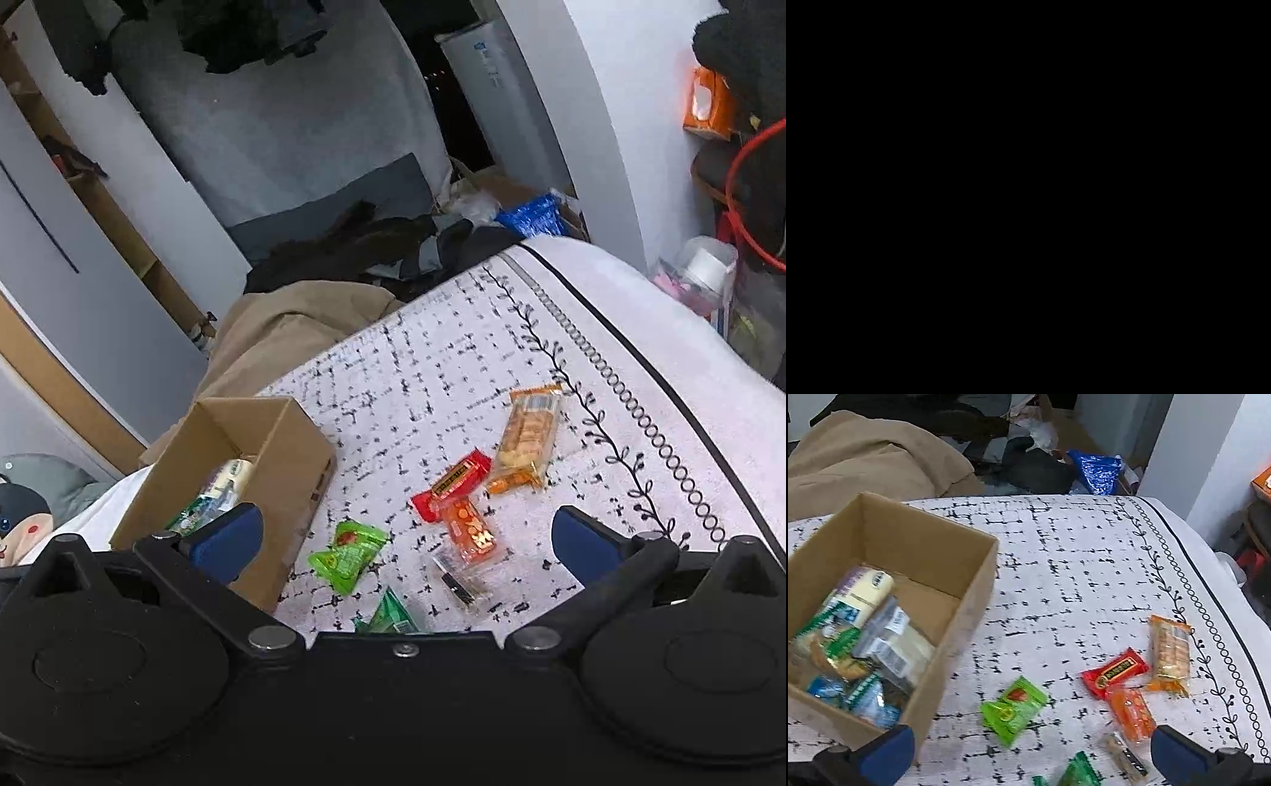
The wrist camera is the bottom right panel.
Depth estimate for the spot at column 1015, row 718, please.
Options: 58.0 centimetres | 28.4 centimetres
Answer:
28.4 centimetres
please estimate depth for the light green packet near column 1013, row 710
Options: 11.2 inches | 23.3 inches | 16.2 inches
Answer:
11.2 inches
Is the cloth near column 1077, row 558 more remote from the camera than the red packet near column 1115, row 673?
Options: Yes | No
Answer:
Yes
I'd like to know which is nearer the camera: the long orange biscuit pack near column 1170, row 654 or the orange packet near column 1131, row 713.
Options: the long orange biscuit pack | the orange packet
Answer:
the orange packet
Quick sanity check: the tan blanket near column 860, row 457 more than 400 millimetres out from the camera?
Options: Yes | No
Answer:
Yes
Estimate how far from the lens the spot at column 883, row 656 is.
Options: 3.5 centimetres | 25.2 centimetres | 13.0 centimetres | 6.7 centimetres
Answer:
25.2 centimetres
